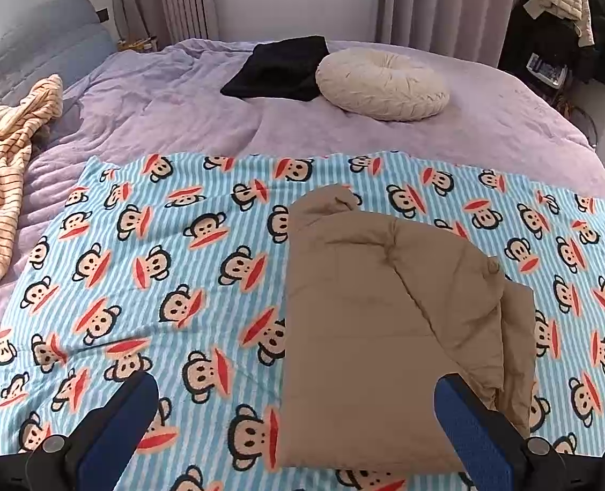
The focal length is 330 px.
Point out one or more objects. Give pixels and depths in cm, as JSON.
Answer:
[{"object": "bed", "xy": [194, 106], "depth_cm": 88.0}, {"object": "monkey-print blanket", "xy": [162, 288], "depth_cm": 47.8}, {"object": "round cushion", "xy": [382, 83], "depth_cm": 73.4}, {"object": "black cloth", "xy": [280, 68], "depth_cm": 89.5}, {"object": "tan padded garment", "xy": [377, 320], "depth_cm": 32.8}]

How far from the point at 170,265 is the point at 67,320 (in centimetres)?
19.8

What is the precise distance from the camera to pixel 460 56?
155.3 centimetres

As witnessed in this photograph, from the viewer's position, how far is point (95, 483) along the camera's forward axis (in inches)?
2.16

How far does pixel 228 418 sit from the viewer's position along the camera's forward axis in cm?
35.0

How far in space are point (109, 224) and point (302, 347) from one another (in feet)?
1.42

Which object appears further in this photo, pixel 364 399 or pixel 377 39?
pixel 377 39

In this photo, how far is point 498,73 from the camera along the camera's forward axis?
115.5 centimetres

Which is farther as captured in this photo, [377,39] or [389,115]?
[377,39]

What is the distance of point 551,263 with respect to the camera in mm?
498

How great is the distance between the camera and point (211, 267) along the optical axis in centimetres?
50.1

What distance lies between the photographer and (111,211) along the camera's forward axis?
0.56 metres

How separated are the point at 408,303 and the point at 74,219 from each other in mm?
608

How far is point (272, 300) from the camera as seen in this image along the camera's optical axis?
0.47m

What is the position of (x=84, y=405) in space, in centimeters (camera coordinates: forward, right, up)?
(33.7, -29.5, -20.8)

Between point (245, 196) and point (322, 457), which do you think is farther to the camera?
point (245, 196)

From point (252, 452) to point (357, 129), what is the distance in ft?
2.29

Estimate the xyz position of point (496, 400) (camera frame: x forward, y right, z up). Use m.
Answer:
(0.287, 0.215, -0.163)
